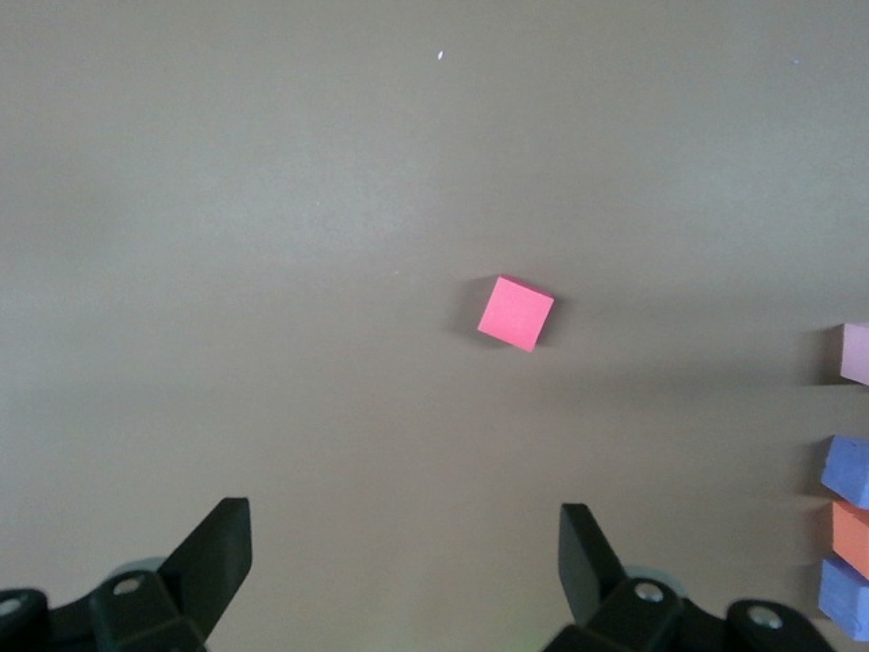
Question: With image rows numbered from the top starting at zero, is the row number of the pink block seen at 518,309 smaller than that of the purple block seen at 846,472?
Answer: yes

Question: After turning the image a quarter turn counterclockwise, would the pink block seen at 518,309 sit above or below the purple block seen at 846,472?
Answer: below

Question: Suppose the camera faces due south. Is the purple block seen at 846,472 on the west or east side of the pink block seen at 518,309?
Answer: west

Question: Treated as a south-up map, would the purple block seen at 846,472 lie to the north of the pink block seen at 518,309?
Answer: yes

